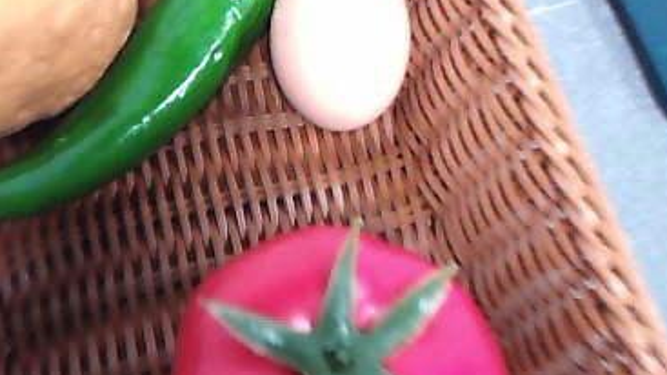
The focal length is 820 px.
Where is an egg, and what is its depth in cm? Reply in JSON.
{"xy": [340, 31], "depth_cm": 24.4}
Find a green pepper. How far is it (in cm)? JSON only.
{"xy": [208, 20], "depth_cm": 25.3}
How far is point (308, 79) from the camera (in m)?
0.249
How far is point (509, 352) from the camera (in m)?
0.240
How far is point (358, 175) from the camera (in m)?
0.270
